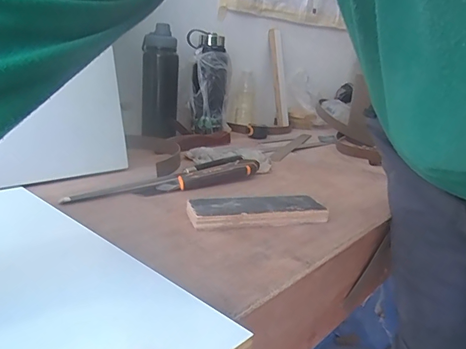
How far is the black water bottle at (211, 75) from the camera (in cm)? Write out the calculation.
Opposite edges: (203, 30), (209, 133)
Actual span: about 25.6 cm
Apparent span = sqrt((209 - 203)^2 + (133 - 30)^2) = 103 px
Focal length: about 400 px
Distance from the camera = focal length * actual span / apparent span = 400 * 25.6 / 103 = 99.4 cm
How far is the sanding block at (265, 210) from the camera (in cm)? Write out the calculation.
Opposite edges: (187, 215), (326, 207)
Actual span: about 17.9 cm
Apparent span = sqrt((326 - 187)^2 + (215 - 207)^2) = 139 px
Distance from the camera = focal length * actual span / apparent span = 400 * 17.9 / 139 = 51.5 cm
